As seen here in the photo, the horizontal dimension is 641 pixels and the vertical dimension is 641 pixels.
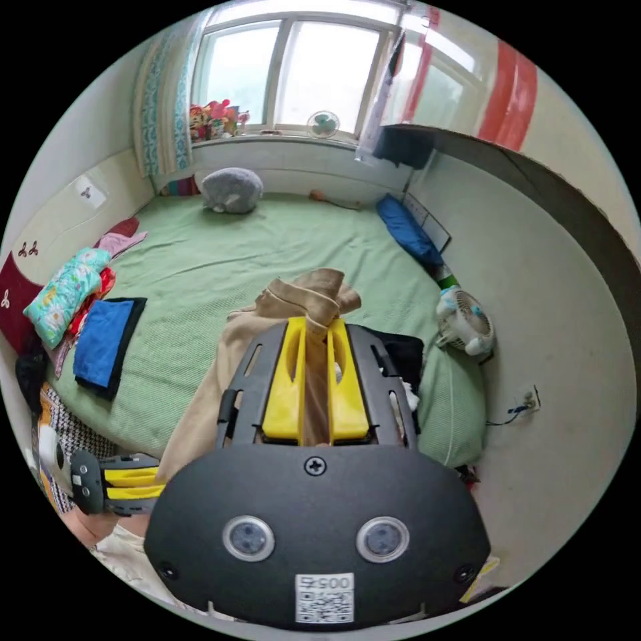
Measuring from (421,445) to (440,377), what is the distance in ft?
0.699

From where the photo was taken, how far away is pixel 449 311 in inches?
19.56

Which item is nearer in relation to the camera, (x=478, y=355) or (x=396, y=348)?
(x=396, y=348)

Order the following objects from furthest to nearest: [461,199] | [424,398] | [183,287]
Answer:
[461,199], [183,287], [424,398]

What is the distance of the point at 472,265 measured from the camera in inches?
25.80

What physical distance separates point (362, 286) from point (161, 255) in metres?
0.901

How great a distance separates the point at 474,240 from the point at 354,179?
0.894m

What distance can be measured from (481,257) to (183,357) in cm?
115.0

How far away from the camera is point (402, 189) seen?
1106mm

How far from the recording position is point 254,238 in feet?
2.518

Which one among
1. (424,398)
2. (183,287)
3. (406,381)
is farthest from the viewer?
(183,287)

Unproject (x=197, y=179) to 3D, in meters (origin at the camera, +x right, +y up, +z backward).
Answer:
(-0.902, 1.044, -0.925)

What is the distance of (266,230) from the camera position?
2.691ft

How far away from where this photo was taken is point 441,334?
587 millimetres

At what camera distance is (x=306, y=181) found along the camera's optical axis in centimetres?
106.9

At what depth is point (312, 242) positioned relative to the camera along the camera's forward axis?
790mm

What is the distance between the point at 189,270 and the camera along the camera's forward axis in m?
0.595

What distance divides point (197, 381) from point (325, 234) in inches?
31.71

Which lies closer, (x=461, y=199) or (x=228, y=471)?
(x=228, y=471)

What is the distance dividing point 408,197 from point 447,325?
3.633ft

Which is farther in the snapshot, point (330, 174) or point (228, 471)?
point (330, 174)

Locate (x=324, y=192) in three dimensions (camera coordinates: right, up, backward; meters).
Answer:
(0.014, 0.933, -1.134)

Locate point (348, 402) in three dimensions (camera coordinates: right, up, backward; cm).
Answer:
(1.0, -3.1, -6.9)
